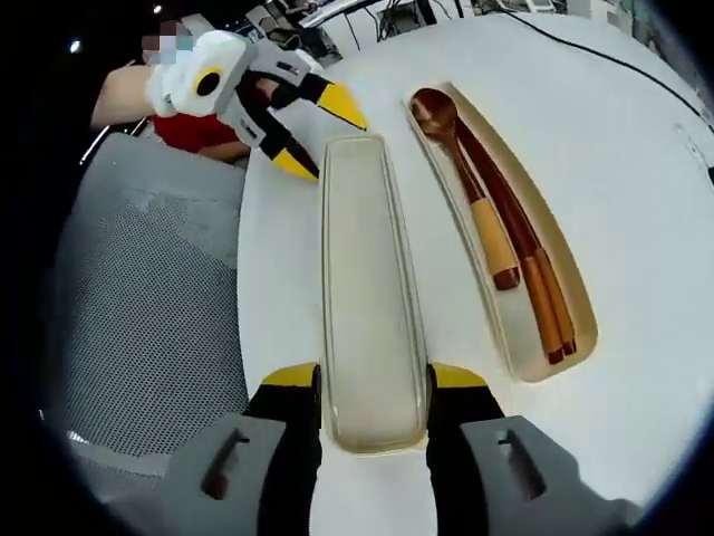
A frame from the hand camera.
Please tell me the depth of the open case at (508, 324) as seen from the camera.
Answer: 11.1 centimeters
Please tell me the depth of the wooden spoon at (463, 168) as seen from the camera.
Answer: 14.2 centimeters
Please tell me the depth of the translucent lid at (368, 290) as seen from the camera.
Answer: 14.2 centimeters
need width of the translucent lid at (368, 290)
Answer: 5.5 centimeters
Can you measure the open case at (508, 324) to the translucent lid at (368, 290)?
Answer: 8.5 centimeters
